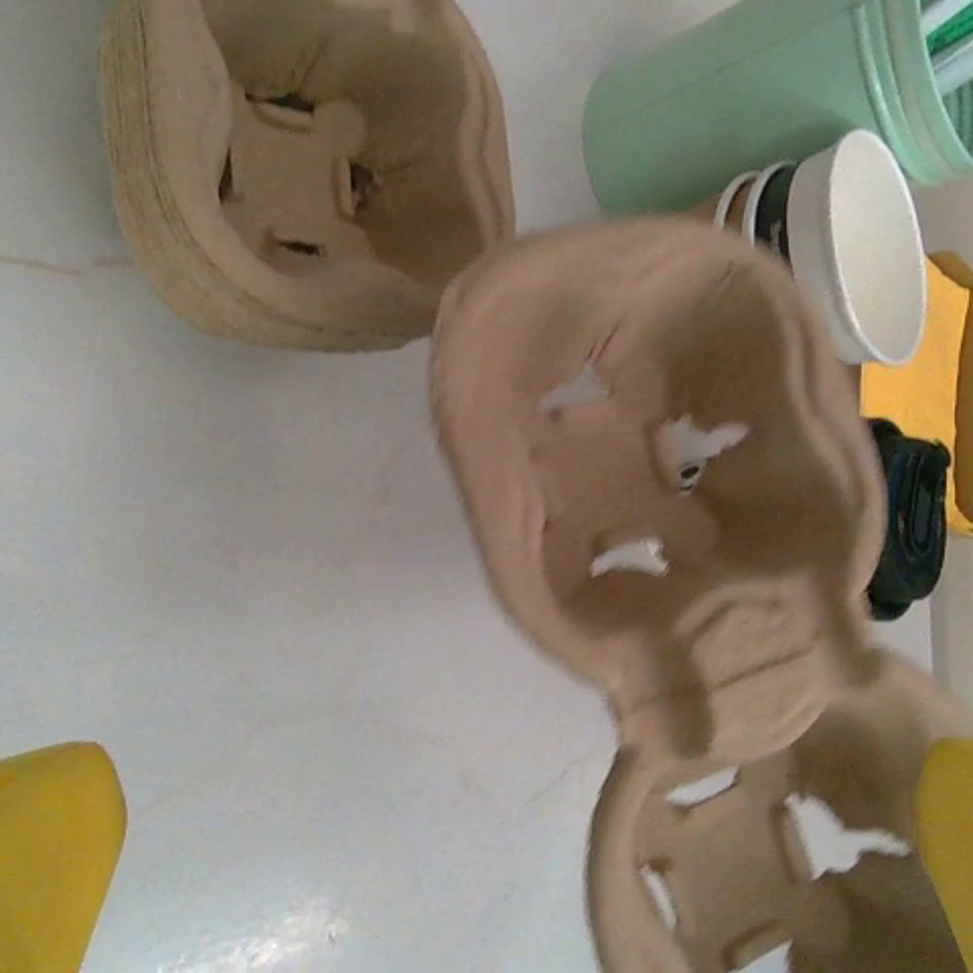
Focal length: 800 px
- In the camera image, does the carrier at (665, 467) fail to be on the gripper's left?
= yes
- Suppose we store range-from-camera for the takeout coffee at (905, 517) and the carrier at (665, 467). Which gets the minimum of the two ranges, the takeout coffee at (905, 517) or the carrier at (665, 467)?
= the carrier
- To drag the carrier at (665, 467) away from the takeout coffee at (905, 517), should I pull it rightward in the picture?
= no
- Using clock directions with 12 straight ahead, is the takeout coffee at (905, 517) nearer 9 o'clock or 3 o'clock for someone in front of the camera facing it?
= 9 o'clock
